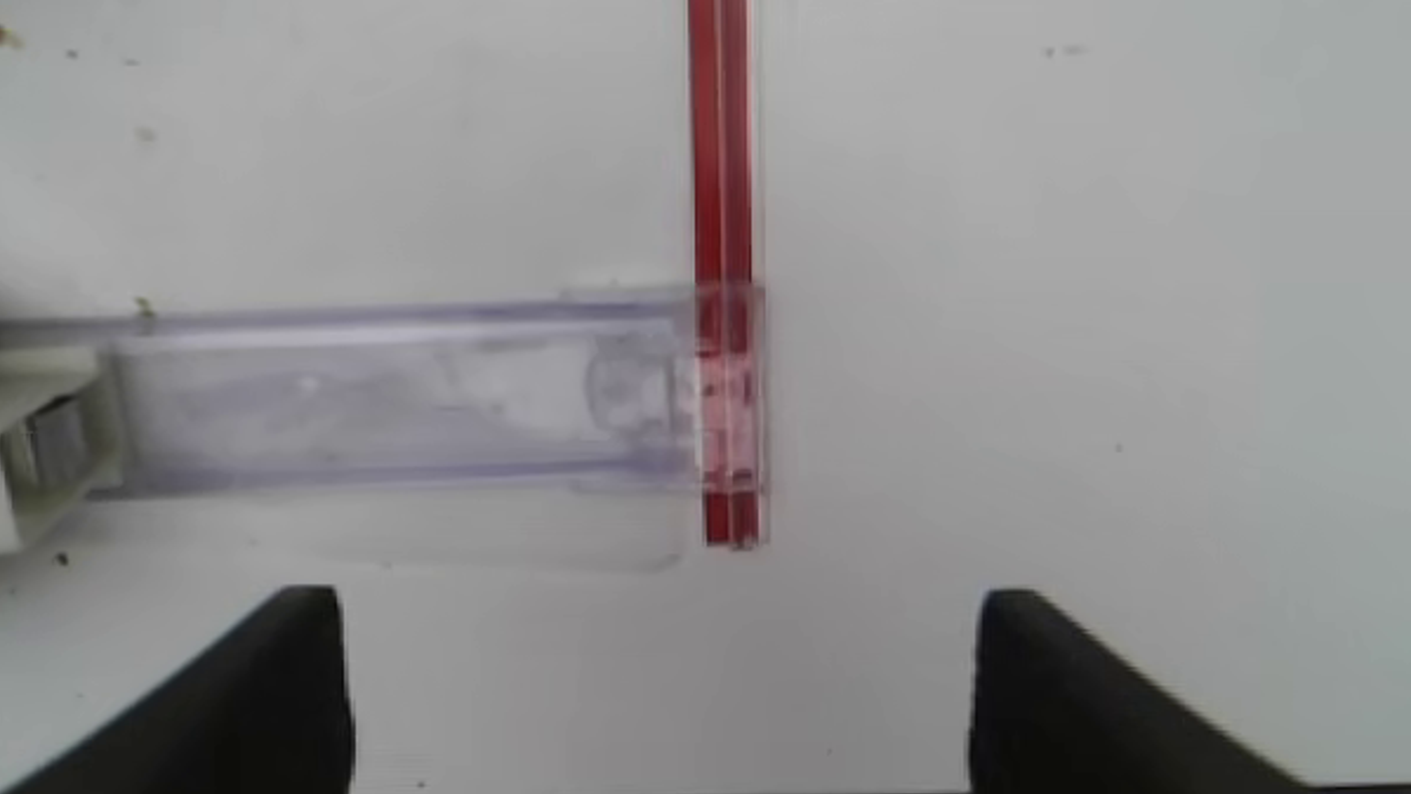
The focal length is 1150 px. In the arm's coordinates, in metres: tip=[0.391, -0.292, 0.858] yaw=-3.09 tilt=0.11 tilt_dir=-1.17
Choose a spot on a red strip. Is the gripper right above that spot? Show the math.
Red strip: pixel (712, 236)
Going straight down, the gripper lands at: (678, 399)
Gap right in the picture ~ 0.006 m
Gap up in the picture ~ 0.030 m
Picture right, in the arm's axes = (cos(yaw), sin(yaw)) = (cos(-3.09), sin(-3.09)) = (-0.999, -0.052)
Picture up, in the arm's axes = (-sin(yaw), cos(yaw)) = (0.052, -0.999)
Move = gap right * picture right + gap up * picture up = 0.006 * (-0.999, -0.052) + 0.030 * (0.052, -0.999) = (-0.004, -0.030) m
Goal = tip + move = (0.391, -0.292) + (-0.004, -0.030) = (0.387, -0.322) m
Distance to move = sqrt((-0.004)**2 + (-0.030)**2) = 0.030 m
Lined up (within 0.02 m)? 0.030 >= 0.02, so no
